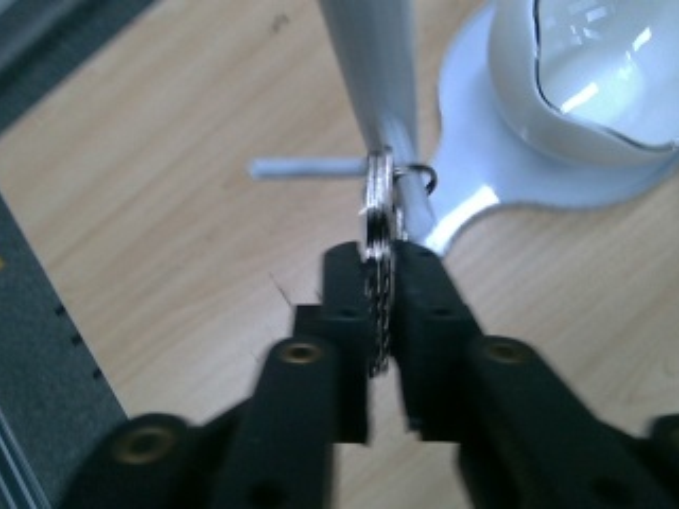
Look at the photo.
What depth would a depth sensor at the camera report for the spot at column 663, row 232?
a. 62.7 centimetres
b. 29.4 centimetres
b
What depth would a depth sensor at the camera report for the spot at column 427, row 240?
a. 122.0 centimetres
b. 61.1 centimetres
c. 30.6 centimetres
c
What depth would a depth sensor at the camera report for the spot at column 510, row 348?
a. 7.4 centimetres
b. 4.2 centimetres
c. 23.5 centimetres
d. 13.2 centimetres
a
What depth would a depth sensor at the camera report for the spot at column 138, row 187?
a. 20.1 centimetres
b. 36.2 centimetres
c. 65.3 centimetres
b
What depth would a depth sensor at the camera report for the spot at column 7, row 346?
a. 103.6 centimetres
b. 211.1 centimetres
a
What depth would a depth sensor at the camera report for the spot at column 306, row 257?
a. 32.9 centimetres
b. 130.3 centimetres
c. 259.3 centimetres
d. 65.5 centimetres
a
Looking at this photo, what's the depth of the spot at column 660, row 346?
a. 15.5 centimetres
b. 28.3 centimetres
b
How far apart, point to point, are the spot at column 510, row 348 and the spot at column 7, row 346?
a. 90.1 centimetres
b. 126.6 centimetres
b
